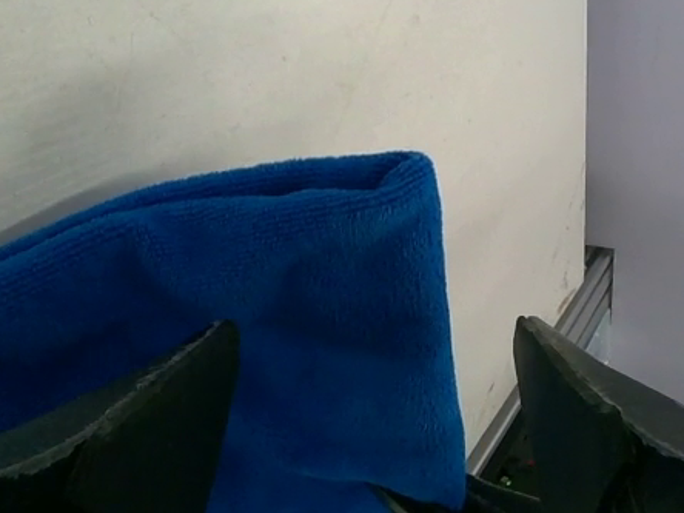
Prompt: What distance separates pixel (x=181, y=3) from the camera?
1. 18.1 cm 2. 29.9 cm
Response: 1

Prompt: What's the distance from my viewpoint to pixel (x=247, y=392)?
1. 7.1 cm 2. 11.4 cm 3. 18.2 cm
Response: 3

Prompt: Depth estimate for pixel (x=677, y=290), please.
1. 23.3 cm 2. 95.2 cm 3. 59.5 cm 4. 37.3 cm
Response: 3

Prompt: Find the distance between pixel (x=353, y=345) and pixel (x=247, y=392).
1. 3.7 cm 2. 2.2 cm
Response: 1

